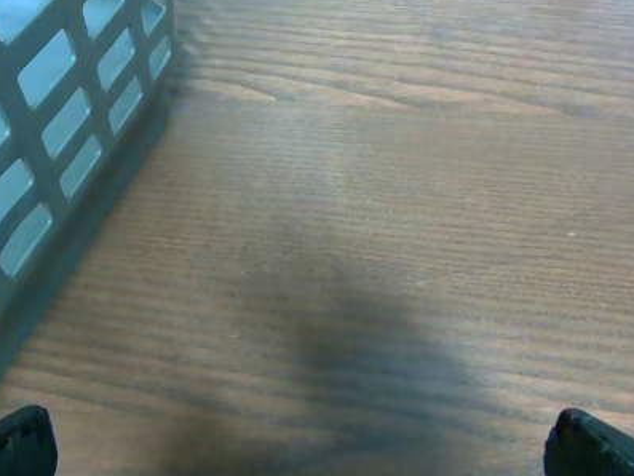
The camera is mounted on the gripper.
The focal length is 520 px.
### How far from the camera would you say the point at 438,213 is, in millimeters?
It's roughly 254 millimeters from the lens.

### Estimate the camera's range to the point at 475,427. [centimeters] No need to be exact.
Somewhere near 20 centimeters.

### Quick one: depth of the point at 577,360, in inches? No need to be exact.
The point at 577,360 sits about 8 inches away.

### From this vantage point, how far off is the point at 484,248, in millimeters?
It's 243 millimeters away.

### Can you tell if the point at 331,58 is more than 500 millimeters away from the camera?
No.

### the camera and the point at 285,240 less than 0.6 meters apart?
Yes.

